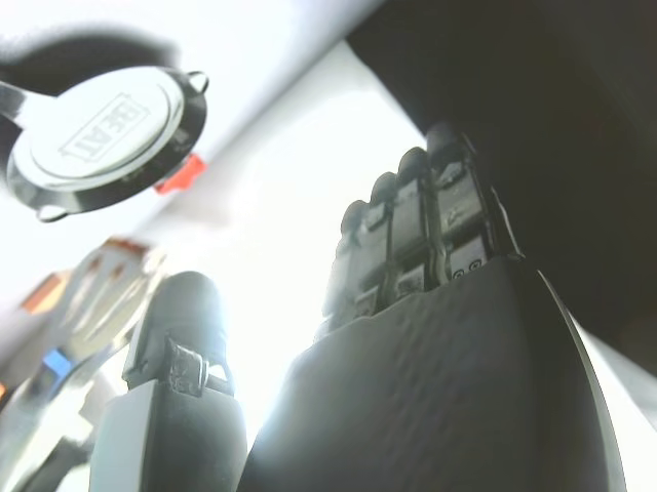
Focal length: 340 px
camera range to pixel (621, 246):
50 centimetres.
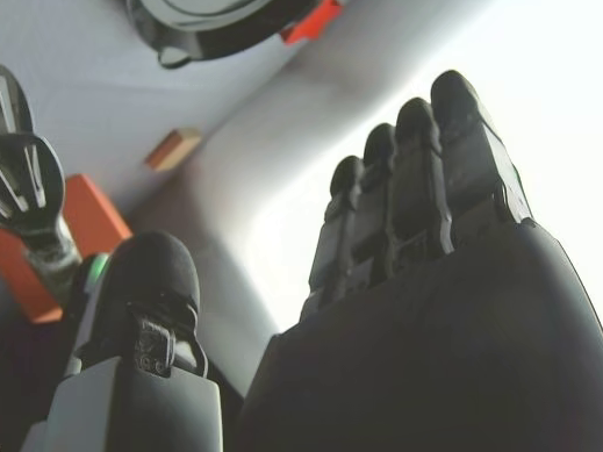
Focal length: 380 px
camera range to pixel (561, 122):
38 centimetres.
